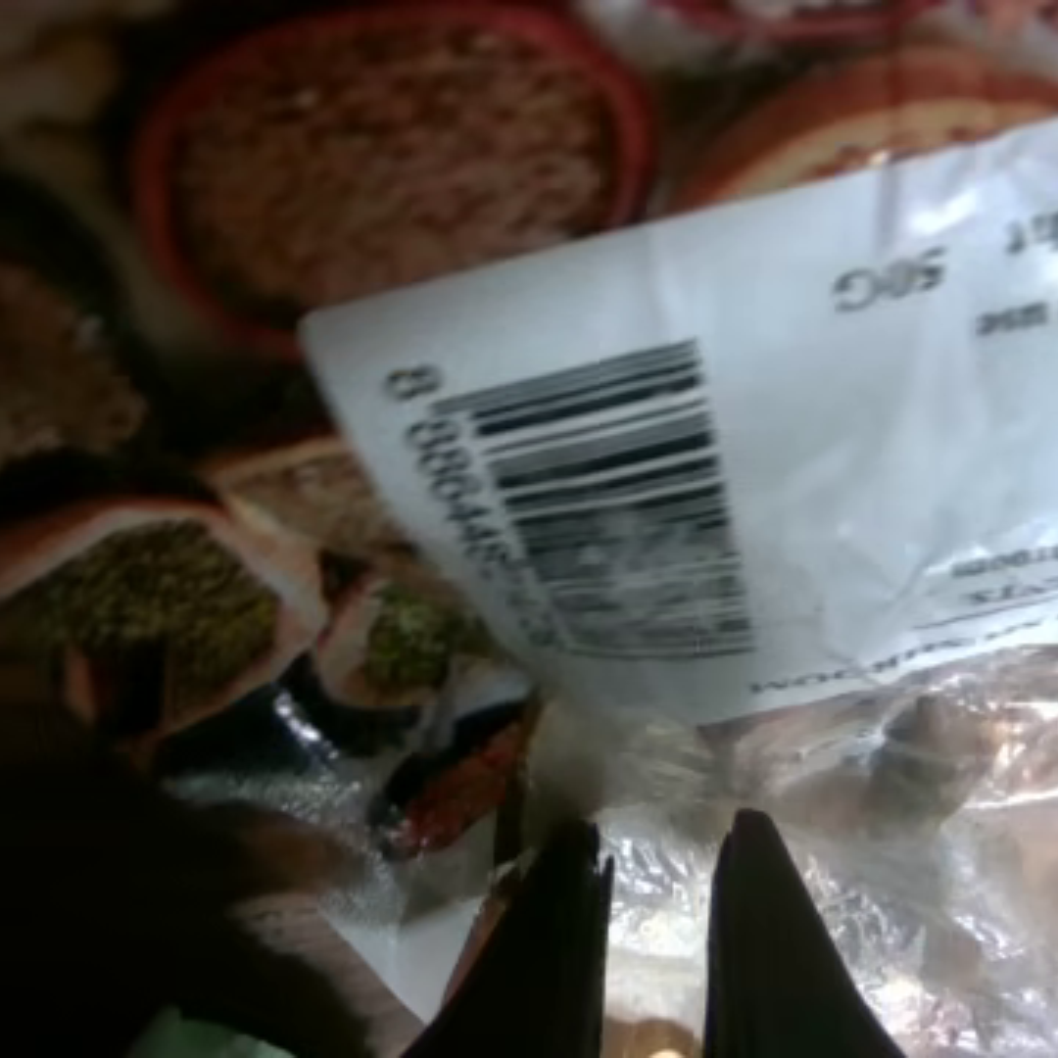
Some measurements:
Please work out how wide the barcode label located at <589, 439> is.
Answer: 0.6 inches
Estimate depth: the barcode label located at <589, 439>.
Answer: 2.3 inches
